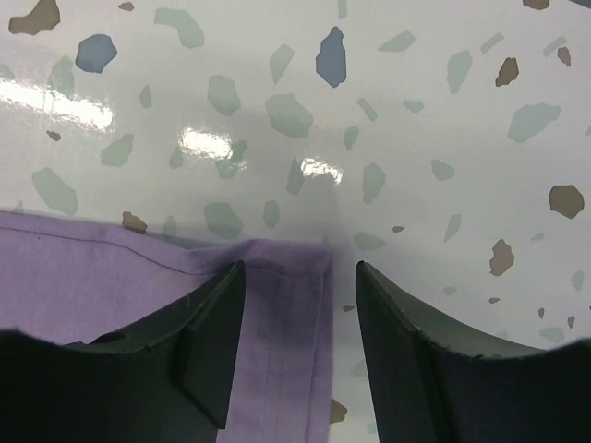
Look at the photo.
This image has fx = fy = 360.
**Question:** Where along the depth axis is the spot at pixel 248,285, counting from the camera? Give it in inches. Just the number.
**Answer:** 6.2

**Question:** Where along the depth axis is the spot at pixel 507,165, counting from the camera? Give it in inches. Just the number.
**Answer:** 6.3

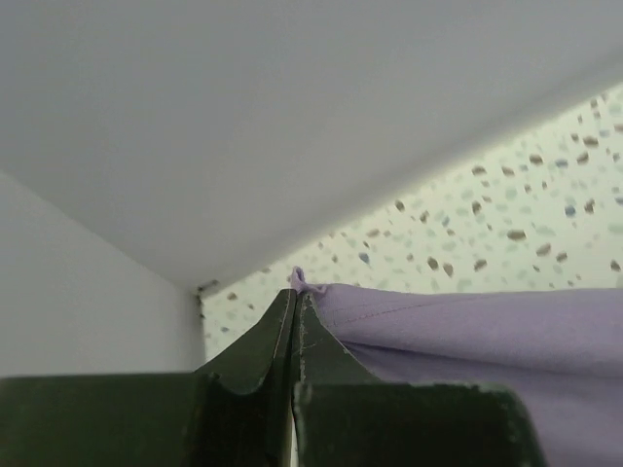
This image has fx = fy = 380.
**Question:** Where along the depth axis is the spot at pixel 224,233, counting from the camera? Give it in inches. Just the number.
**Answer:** 24.6

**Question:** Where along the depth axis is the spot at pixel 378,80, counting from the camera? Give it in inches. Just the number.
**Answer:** 19.3

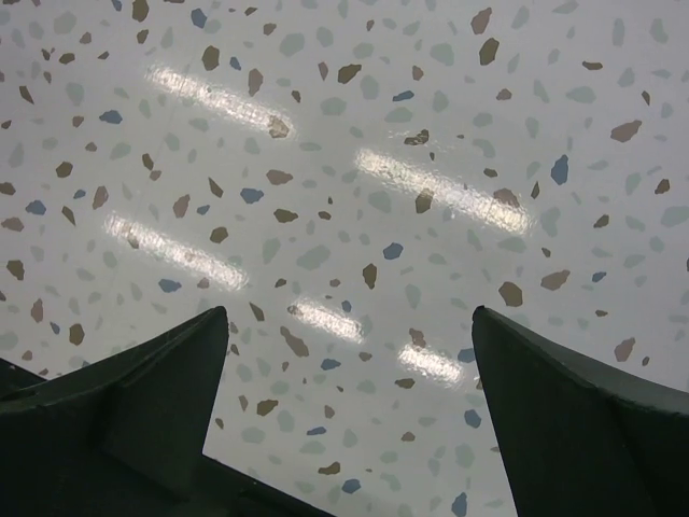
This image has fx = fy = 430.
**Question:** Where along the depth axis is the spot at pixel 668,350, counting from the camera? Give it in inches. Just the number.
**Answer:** 12.4

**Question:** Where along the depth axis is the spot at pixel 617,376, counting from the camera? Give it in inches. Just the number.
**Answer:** 3.4

